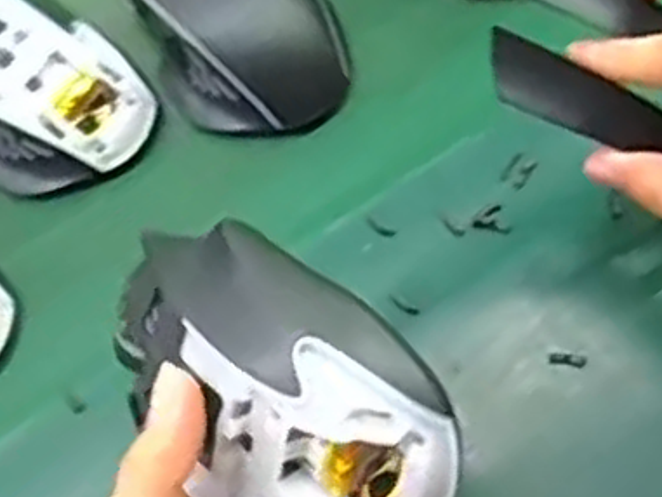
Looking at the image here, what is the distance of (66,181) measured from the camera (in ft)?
1.52

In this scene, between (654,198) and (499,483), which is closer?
(654,198)

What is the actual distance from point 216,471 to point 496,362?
12.8cm

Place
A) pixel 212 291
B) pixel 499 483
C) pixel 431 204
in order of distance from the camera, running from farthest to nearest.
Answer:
pixel 431 204, pixel 499 483, pixel 212 291

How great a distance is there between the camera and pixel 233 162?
1.504 feet

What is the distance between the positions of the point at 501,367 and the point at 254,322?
0.13 metres

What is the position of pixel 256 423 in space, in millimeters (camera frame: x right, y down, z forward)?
(-19, 46, 292)

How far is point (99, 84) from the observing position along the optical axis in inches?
18.18

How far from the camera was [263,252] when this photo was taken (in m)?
0.31

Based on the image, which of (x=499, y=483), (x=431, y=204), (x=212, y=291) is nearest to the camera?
(x=212, y=291)

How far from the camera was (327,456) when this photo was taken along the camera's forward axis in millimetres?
290

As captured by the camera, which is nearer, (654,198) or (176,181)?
(654,198)

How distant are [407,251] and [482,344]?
0.158 feet

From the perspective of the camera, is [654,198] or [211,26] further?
[211,26]

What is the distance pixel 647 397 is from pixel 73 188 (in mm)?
247

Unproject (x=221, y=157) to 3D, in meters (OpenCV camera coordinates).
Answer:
(-0.043, -0.037, 0.462)

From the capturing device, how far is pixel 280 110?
0.45 meters

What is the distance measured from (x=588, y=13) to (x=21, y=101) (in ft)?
0.75

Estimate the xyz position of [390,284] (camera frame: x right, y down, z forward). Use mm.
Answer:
(23, 13, 414)

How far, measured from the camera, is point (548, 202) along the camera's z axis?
0.41m

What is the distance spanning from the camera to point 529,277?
1.328 ft

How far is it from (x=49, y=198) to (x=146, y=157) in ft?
0.14

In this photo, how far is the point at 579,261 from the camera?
1.323 feet
